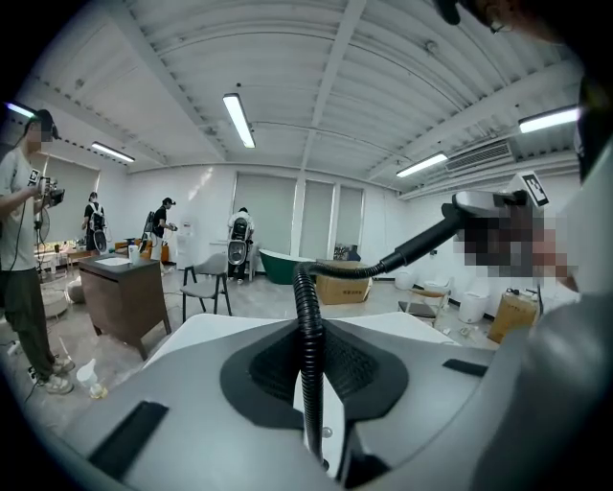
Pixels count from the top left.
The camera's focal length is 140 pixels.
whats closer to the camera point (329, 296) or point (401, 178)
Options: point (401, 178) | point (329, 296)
point (329, 296)
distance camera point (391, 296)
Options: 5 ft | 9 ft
9 ft
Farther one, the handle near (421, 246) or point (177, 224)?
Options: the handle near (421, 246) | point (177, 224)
point (177, 224)
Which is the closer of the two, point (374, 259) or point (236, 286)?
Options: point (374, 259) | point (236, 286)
point (236, 286)
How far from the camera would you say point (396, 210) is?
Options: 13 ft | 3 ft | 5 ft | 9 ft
13 ft
